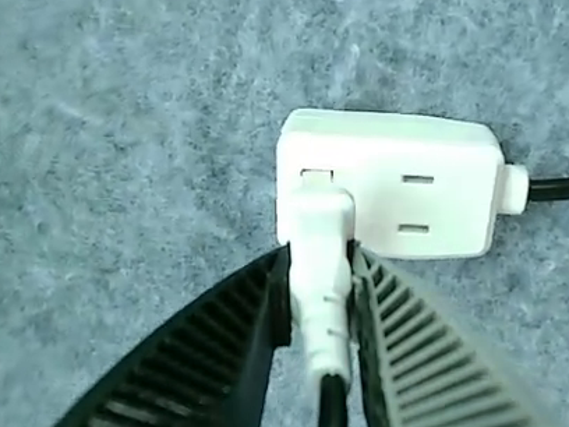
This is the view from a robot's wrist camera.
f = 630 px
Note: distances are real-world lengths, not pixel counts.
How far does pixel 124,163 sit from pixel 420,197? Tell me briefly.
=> Roughly 7.7 centimetres in a straight line.
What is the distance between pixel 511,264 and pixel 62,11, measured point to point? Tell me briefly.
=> About 12.6 centimetres.
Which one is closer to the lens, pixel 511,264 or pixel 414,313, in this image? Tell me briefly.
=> Pixel 414,313 is closer to the camera.
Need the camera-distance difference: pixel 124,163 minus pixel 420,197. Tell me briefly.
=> About 3.0 centimetres further away.
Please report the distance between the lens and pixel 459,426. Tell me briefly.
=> Its depth is about 8.4 centimetres.
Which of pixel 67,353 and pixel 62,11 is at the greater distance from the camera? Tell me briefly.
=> Farther: pixel 67,353
